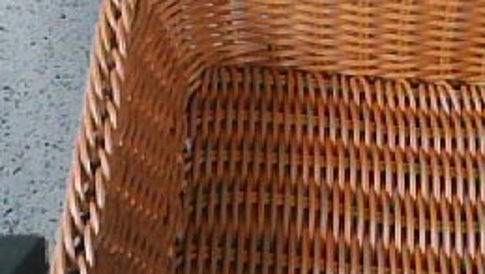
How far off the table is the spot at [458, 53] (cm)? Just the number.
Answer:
2.7
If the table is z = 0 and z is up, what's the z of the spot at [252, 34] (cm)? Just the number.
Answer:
2.7
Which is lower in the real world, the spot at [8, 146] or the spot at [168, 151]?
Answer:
spot at [8, 146]
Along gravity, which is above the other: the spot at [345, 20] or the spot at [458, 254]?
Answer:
spot at [345, 20]
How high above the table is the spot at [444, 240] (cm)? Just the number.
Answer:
1.5
